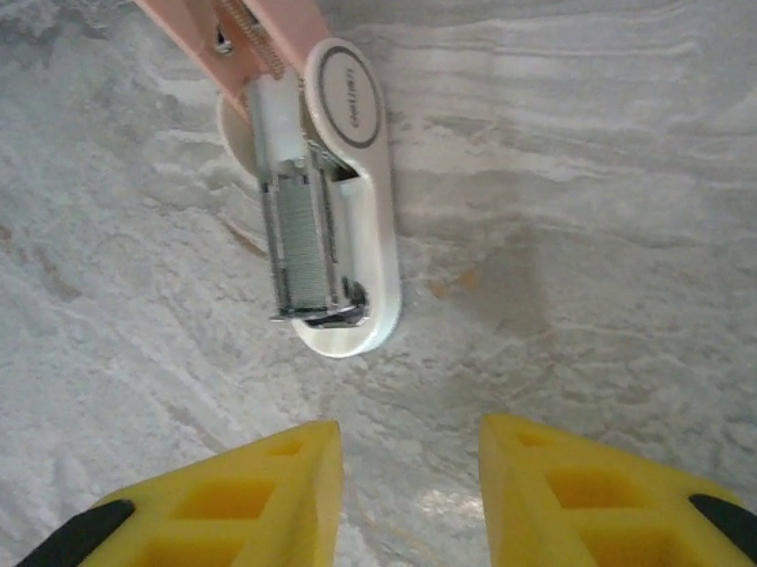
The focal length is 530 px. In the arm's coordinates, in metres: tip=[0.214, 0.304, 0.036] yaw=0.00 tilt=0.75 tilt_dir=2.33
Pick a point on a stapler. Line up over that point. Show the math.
Stapler: pixel (356, 187)
Spot straight below the gripper: (460, 418)
Error right in the picture ≈ -0.018 m
Error up in the picture ≈ 0.049 m
Picture right, in the arm's axes = (cos(yaw), sin(yaw)) = (cos(0.00), sin(0.00)) = (1.000, 0.000)
Picture up, in the arm's axes = (-sin(yaw), cos(yaw)) = (0.000, 1.000)
Move = error right * picture right + error up * picture up = -0.018 * (1.000, 0.000) + 0.049 * (0.000, 1.000) = (-0.018, 0.049) m
Target = tip + move = (0.214, 0.304) + (-0.018, 0.049) = (0.196, 0.353) m
Length of the move = sqrt((-0.018)^2 + 0.049^2) = 0.052 m
Already lined up (within 0.02 m)? 0.052 >= 0.02, so no
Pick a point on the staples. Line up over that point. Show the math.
Staples: pixel (304, 243)
Spot straight below the gripper: (460, 418)
Error right in the picture ≈ -0.027 m
Error up in the picture ≈ 0.037 m
Picture right, in the arm's axes = (cos(yaw), sin(yaw)) = (cos(0.00), sin(0.00)) = (1.000, 0.000)
Picture up, in the arm's axes = (-sin(yaw), cos(yaw)) = (0.000, 1.000)
Move = error right * picture right + error up * picture up = -0.027 * (1.000, 0.000) + 0.037 * (0.000, 1.000) = (-0.027, 0.037) m
Target = tip + move = (0.214, 0.304) + (-0.027, 0.037) = (0.187, 0.341) m
Length of the move = sqrt((-0.027)^2 + 0.037^2) = 0.046 m
Already lined up (within 0.02 m)? 0.046 >= 0.02, so no
